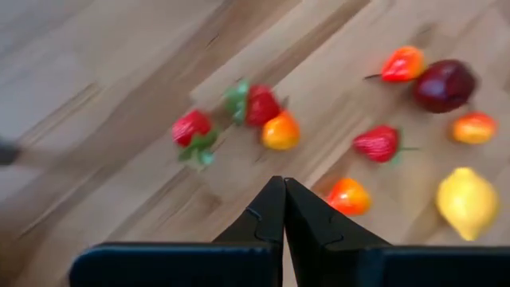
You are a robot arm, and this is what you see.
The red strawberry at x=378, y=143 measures three centimetres across.
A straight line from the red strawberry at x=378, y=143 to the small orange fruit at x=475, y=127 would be ten centimetres long.
